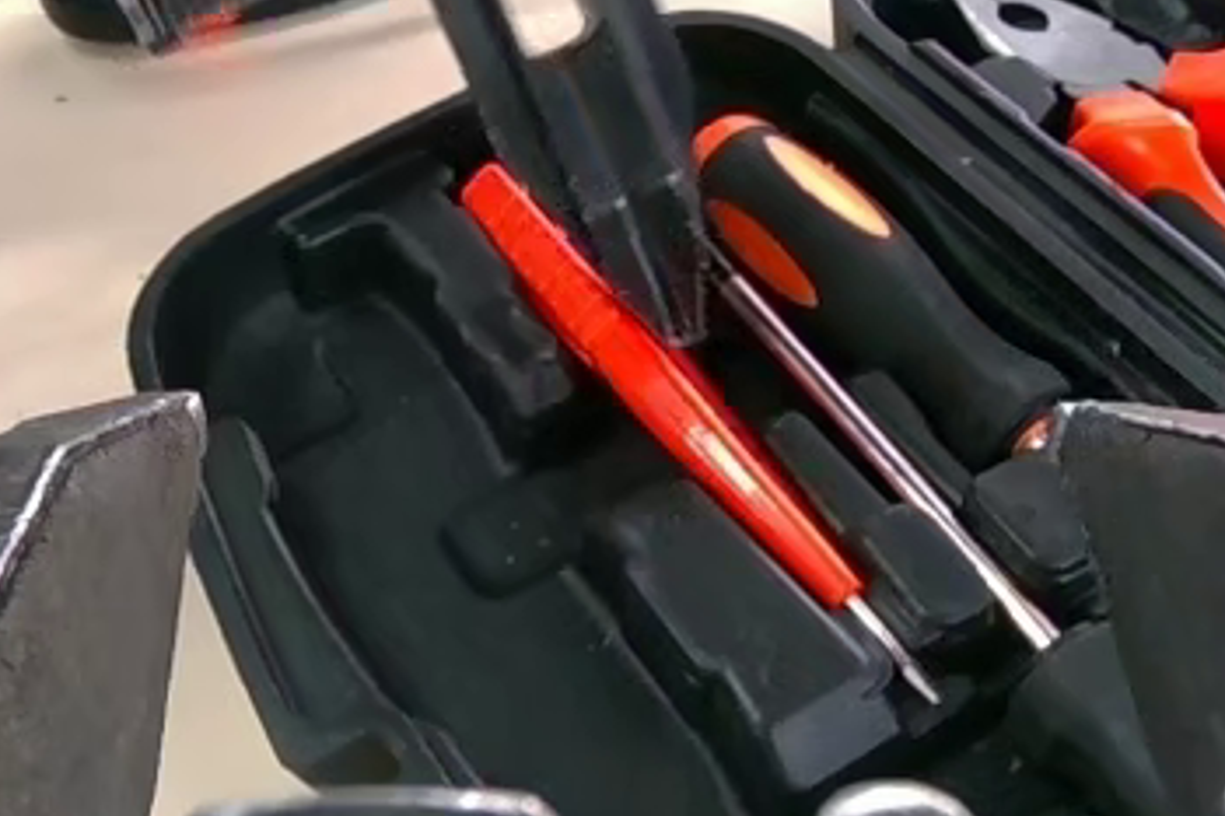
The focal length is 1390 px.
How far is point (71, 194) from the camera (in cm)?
29.1
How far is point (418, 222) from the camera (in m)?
0.25
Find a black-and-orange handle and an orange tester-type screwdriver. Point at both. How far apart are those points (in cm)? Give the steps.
Black-and-orange handle: pixel (810, 232), depth: about 23.2 cm
Orange tester-type screwdriver: pixel (652, 379), depth: about 21.9 cm
Gap across the image: about 3.7 cm
Depth gap = 23.2 - 21.9 = 1.3 cm
Distance = sqrt(gap across the image^2 + depth gap^2) = sqrt(3.7^2 + 1.3^2) = 3.9 cm
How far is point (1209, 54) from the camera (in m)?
0.24
